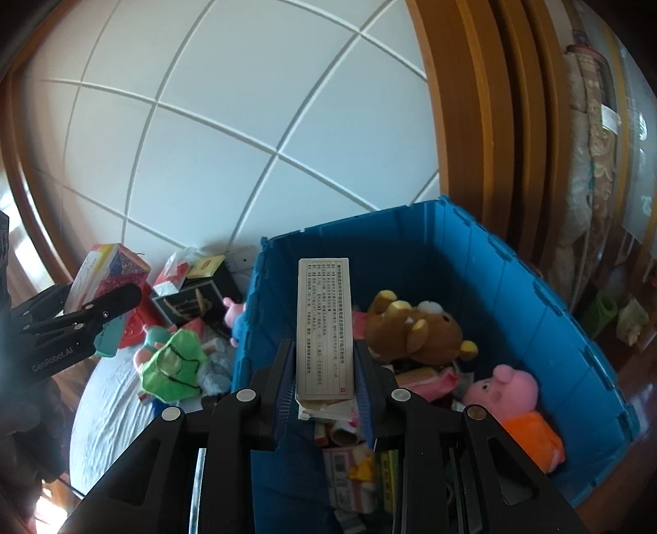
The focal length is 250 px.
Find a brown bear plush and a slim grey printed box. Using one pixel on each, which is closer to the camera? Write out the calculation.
Brown bear plush: at (414, 328), depth ≈ 34.6 cm
Slim grey printed box: at (323, 328), depth ≈ 12.0 cm
Depths: 12.0 < 34.6
Closer to the camera: slim grey printed box
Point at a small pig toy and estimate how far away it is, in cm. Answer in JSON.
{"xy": [234, 316], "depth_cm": 70.1}
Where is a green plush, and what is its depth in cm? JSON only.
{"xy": [172, 365], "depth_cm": 56.6}
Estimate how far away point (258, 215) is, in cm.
73.8
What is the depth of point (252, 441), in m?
0.064
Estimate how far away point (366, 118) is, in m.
0.572
